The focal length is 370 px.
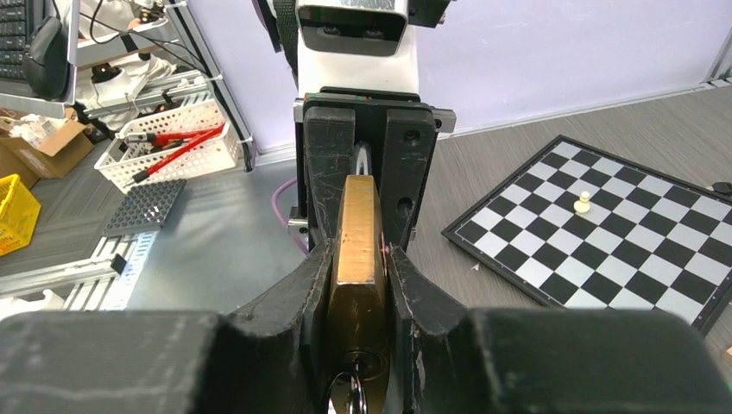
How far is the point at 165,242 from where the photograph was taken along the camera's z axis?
697 mm

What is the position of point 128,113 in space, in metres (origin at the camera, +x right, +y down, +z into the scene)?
(-0.768, -0.304, 1.183)

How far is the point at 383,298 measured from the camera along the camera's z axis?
9.6 centimetres

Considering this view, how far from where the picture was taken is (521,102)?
31.81 inches

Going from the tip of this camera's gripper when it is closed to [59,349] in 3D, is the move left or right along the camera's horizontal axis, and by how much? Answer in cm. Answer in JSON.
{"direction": "left", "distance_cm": 2.4}

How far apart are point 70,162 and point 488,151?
310.0cm

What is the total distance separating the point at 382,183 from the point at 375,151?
0.063 feet

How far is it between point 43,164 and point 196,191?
8.420 feet

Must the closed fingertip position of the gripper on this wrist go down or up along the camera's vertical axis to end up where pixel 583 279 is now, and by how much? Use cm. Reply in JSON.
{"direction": "down", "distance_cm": 7.4}

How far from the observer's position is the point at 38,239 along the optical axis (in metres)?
2.162

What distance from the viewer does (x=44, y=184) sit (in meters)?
2.598

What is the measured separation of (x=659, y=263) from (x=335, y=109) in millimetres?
505

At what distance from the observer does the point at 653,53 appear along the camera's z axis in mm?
748

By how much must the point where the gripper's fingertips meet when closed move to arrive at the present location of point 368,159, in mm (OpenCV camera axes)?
(3, -40, 27)

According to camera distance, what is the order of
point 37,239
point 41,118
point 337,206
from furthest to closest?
1. point 41,118
2. point 37,239
3. point 337,206

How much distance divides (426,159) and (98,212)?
2647mm

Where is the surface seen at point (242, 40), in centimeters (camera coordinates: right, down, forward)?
(-22.8, -30.4, 67.4)

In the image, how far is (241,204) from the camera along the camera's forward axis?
2.407 ft

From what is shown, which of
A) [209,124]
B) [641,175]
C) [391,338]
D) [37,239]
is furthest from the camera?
[37,239]

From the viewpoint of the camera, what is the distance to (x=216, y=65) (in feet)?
2.283

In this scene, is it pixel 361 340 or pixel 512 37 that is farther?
pixel 512 37

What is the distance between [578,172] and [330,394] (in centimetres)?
62.6

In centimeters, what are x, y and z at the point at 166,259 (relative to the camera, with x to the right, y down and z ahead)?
(-36.3, 9.2, 66.7)

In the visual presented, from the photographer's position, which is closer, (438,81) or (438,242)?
(438,242)

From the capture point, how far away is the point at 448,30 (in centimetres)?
69.2

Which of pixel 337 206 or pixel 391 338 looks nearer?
pixel 391 338

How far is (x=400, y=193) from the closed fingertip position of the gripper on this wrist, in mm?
39
